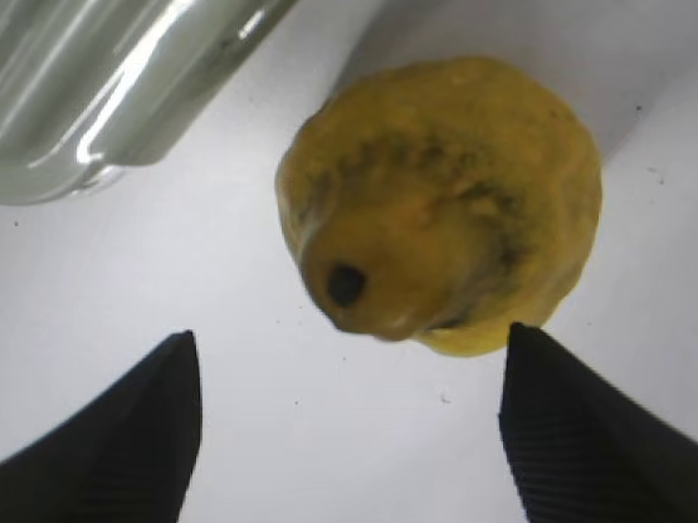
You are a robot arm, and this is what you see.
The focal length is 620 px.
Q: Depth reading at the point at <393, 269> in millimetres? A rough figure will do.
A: roughly 95 mm
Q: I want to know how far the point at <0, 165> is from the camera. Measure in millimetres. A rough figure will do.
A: roughly 127 mm
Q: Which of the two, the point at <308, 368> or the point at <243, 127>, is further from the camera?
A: the point at <308, 368>
